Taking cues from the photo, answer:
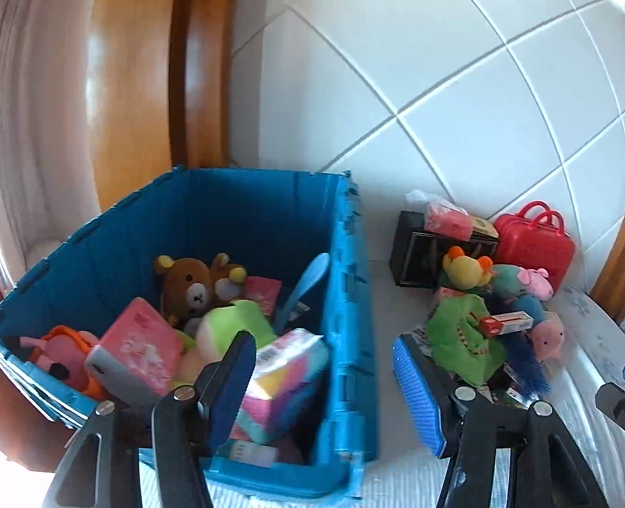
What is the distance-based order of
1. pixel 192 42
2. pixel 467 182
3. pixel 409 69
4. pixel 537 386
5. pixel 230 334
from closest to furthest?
pixel 230 334
pixel 537 386
pixel 192 42
pixel 409 69
pixel 467 182

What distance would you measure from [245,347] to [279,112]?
27.40 inches

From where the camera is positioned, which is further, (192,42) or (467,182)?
(467,182)

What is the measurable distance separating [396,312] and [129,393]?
0.583 metres

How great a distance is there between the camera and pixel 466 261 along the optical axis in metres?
0.562

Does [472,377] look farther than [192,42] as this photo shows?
No

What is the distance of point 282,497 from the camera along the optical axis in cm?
11.1

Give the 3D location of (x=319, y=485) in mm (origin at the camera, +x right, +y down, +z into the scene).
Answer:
(2, 118, 110)

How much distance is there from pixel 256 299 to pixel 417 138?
566 millimetres

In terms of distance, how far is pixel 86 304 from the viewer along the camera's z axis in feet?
1.026

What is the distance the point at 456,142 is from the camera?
2.145ft

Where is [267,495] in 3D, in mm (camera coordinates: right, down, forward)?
(-26, 133, 113)

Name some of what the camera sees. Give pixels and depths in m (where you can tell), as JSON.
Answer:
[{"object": "pink tissue pack", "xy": [138, 349], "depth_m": 0.240}, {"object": "green plush", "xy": [234, 326]}, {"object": "blue crate", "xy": [351, 322], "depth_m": 0.205}, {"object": "brown bear", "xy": [193, 286], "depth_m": 0.485}, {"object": "colourful pack", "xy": [285, 367], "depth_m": 0.187}]

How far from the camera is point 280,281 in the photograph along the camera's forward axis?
0.654 m

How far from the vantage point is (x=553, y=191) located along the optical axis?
66.3cm

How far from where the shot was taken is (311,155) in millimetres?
722

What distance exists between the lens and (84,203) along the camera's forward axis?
2.851 ft

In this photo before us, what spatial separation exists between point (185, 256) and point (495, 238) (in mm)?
785
